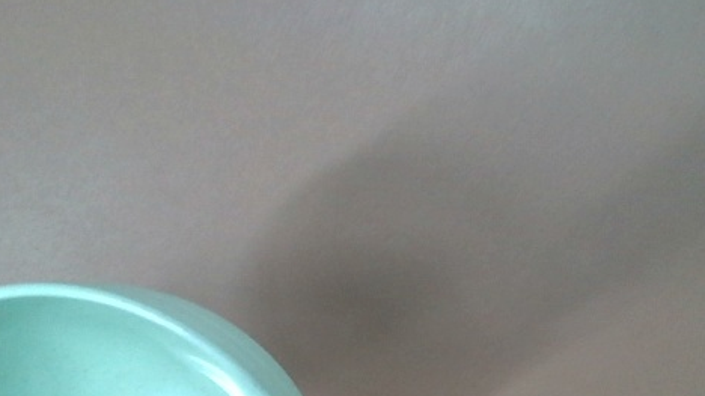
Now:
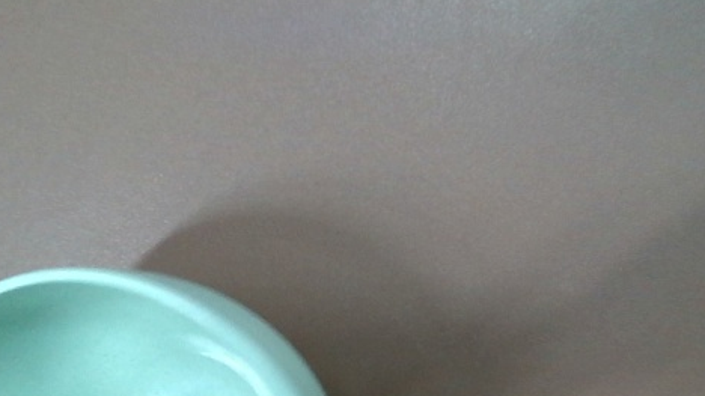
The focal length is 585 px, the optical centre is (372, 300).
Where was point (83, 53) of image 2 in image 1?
[94, 207]
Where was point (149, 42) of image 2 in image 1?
[142, 205]
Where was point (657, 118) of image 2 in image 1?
[467, 276]
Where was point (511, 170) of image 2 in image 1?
[377, 301]
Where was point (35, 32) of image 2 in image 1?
[61, 191]
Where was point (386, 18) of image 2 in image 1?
[300, 204]
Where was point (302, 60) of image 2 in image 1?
[244, 225]
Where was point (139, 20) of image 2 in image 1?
[135, 190]
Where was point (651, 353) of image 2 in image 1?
out of view
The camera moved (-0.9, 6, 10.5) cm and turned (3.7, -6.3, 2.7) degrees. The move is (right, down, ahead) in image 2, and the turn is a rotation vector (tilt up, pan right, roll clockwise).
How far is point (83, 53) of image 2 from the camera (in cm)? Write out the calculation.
Match in image 1: (94, 207)
Lens distortion: small
With the camera's turn undone = (94, 207) rotated by (-3.7, 6.3, -2.7) degrees = (168, 260)
Shift in y = 260 - 53 = 207 px
Pixels from centre = 260 - 300 = -40 px
Depth = (focal length * move down - pixels from centre * move ahead) / shift = (585 * 6 - (-40) * 10.5) / 207 = (3510 - (-420)) / 207 = 3930 / 207 = 19.0 cm
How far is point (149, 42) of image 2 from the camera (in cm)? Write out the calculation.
Match in image 1: (142, 205)
Lens distortion: small
With the camera's turn undone = (142, 205) rotated by (-3.7, 6.3, -2.7) degrees = (212, 255)
Shift in y = 255 - 42 = 213 px
Pixels from centre = 255 - 300 = -45 px
Depth = (focal length * move down - pixels from centre * move ahead) / shift = (585 * 6 - (-45) * 10.5) / 213 = (3510 - (-472.5)) / 213 = 3982.5 / 213 = 18.7 cm
